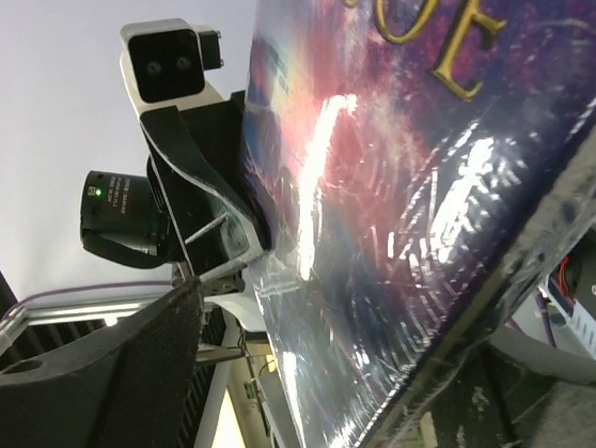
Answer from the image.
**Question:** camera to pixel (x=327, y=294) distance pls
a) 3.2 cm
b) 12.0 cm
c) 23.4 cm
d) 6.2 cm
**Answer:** b

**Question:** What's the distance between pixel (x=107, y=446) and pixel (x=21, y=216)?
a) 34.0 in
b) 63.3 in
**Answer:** a

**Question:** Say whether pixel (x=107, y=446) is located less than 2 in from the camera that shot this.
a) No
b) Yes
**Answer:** a

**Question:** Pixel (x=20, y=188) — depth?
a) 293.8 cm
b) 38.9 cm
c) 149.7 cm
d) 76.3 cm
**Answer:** d

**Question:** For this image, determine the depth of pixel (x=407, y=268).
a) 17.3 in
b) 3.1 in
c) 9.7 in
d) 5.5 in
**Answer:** b

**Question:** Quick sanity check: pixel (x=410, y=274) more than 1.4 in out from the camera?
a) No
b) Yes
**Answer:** b

